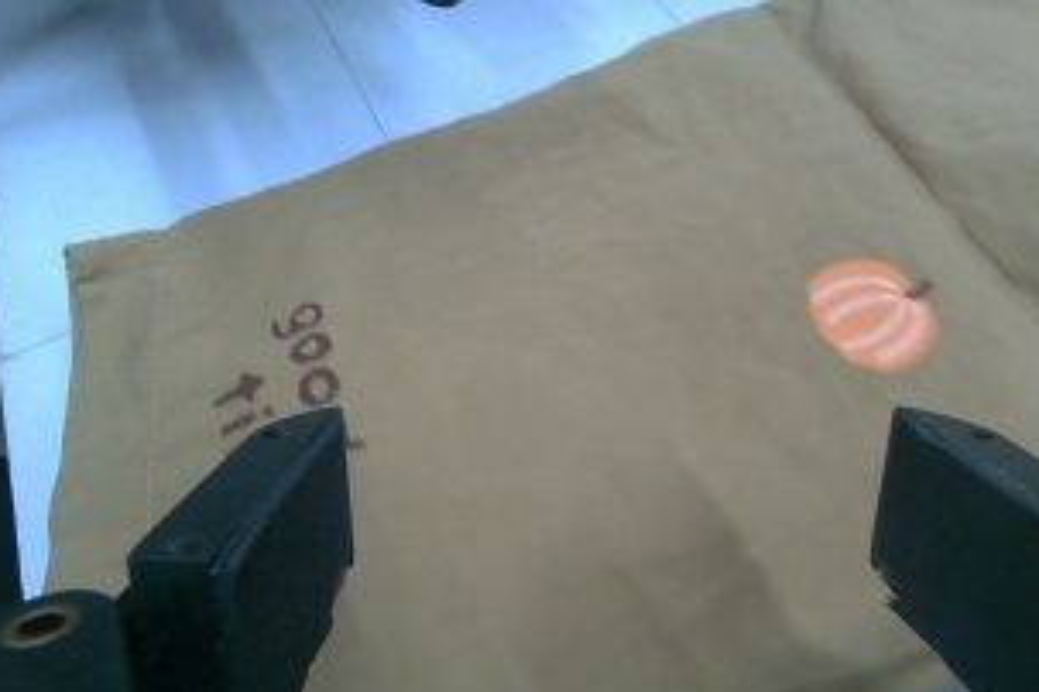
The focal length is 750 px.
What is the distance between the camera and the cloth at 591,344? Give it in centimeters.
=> around 16.5 cm
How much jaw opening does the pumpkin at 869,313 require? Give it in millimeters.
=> around 28 mm
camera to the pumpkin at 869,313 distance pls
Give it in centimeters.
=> around 16.2 cm
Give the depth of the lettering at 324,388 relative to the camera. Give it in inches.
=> around 6.4 in
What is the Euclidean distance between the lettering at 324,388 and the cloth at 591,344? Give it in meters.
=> around 0.059 m
